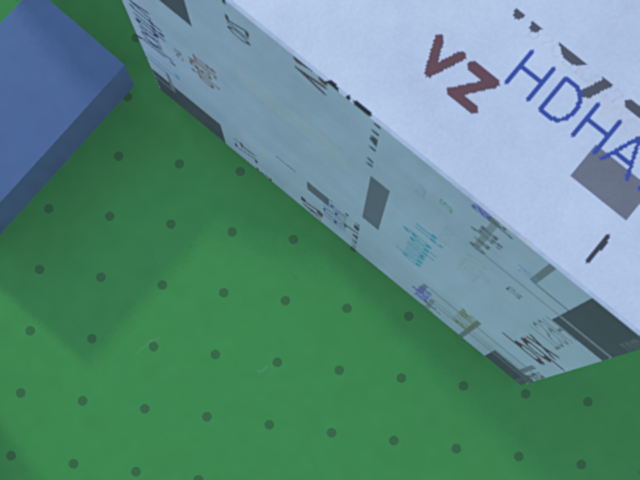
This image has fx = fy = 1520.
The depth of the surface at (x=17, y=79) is 518 millimetres.
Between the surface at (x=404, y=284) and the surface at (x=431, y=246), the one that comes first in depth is the surface at (x=431, y=246).
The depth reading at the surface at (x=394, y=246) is 468 millimetres.
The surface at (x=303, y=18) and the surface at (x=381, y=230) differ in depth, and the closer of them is the surface at (x=303, y=18).
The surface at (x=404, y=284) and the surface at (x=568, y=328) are 152 millimetres apart.
